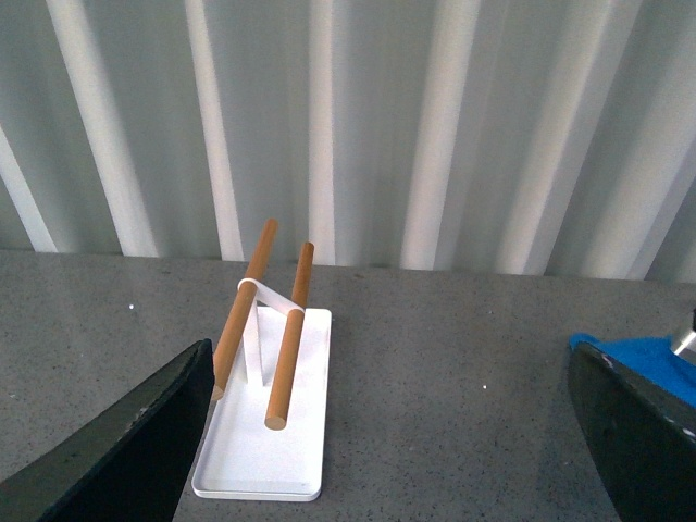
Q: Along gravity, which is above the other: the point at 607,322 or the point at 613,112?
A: The point at 613,112.
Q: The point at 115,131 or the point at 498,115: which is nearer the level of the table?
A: The point at 115,131.
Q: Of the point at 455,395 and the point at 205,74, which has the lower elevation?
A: The point at 455,395.
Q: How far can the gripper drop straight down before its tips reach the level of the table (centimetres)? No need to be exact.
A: 29 centimetres.
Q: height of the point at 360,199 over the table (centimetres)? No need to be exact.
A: 11 centimetres.
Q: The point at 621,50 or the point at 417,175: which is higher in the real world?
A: The point at 621,50.
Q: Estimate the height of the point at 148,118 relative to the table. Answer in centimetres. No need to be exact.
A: 21 centimetres.
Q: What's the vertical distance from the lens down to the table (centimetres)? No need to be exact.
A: 36 centimetres.
